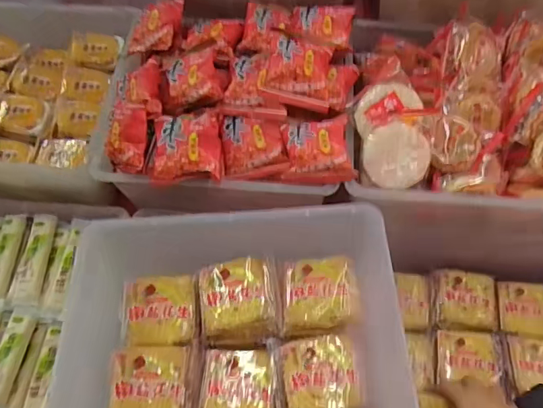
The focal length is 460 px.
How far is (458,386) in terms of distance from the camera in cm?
52.0

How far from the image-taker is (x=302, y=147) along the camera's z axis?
1.680 ft

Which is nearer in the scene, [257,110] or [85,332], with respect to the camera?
[85,332]

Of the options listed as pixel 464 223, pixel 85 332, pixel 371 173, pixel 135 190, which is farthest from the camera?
pixel 464 223

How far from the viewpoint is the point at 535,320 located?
23.83 inches

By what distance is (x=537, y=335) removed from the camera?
59.6cm

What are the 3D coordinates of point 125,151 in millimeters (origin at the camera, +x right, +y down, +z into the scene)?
(-167, -61, 525)

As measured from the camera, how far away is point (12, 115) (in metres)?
0.634

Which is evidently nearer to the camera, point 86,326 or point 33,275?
point 86,326

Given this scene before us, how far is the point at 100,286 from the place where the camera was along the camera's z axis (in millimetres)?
426

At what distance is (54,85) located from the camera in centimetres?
70.2

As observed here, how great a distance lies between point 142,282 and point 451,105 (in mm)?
419

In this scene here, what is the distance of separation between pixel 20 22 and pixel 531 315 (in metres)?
0.903

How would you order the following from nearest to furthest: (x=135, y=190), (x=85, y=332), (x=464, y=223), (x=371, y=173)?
1. (x=85, y=332)
2. (x=371, y=173)
3. (x=135, y=190)
4. (x=464, y=223)

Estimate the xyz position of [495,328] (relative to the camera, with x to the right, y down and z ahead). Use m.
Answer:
(0.296, 0.164, 0.601)

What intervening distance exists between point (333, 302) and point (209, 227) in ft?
0.480

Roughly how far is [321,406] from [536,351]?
12.73 inches

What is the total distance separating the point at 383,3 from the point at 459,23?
0.380 feet

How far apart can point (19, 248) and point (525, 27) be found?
0.726 m

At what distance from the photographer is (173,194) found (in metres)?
0.589

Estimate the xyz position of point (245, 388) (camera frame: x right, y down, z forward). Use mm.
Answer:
(-25, 181, 445)

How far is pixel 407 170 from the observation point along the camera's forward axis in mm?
529

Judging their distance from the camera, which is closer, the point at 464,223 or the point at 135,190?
the point at 135,190
